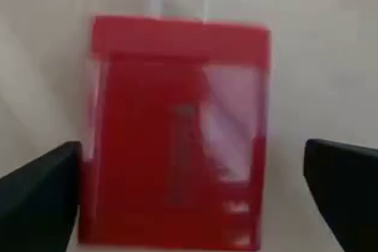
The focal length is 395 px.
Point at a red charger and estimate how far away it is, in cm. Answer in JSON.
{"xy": [176, 137], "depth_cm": 9.2}
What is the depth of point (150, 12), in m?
0.122
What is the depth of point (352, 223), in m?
0.086
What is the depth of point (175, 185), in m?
0.091
